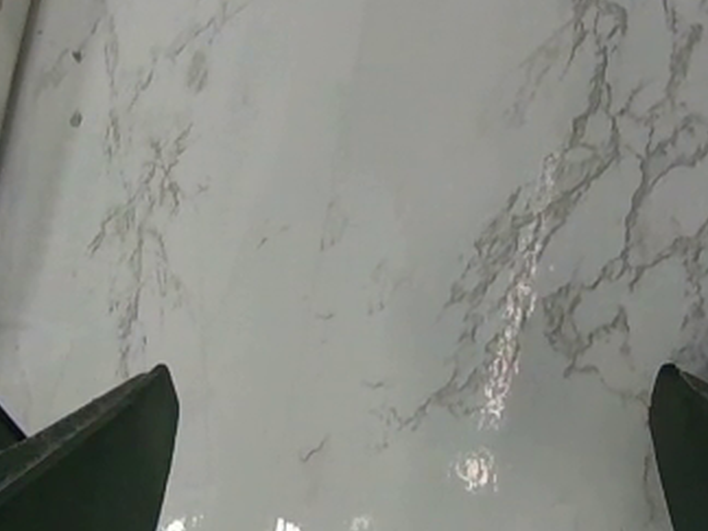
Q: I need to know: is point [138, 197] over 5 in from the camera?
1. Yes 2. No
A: 1
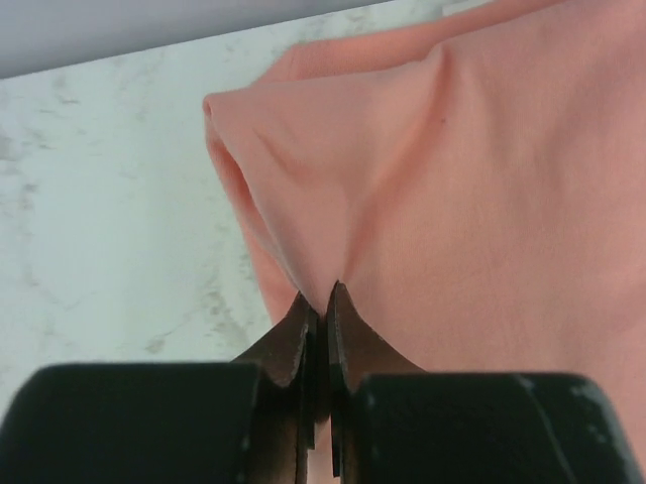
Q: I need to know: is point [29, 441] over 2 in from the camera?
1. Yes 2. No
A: 2
